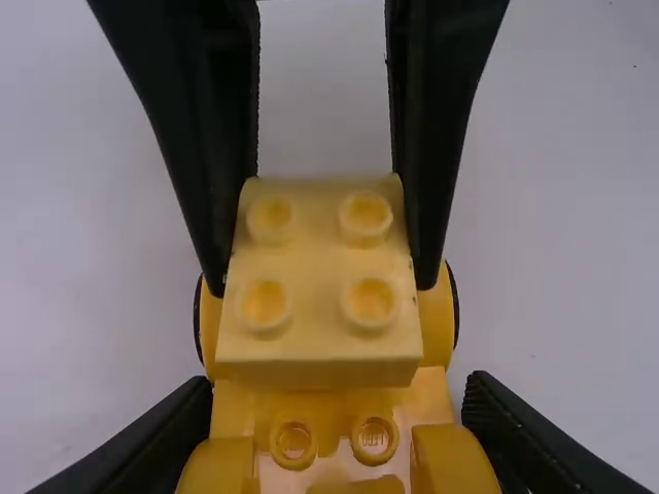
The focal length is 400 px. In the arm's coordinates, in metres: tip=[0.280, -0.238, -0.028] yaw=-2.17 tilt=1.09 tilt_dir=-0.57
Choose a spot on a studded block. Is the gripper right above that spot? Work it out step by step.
Studded block: at (318, 309)
Going straight down, the gripper lands at: (340, 396)
Gap right in the image ≈ -0.002 m
Gap up in the image ≈ 0.005 m
Image right, in the arm's axes = (cos(yaw), sin(yaw)) = (cos(-2.17), sin(-2.17)) = (-0.564, -0.826)
Image up, in the arm's axes = (-sin(yaw), cos(yaw)) = (0.826, -0.564)
Move = gap right × image right + gap up × image up = -0.002 × (-0.564, -0.826) + 0.005 × (0.826, -0.564) = (0.005, -0.001) m
Goal = tip + move = (0.280, -0.238) + (0.005, -0.001) = (0.285, -0.239) m
Distance to move = √(0.005² + (-0.001)²) = 0.005 m
Lined up (within 0.02 m)? 0.005 < 0.02, so yes
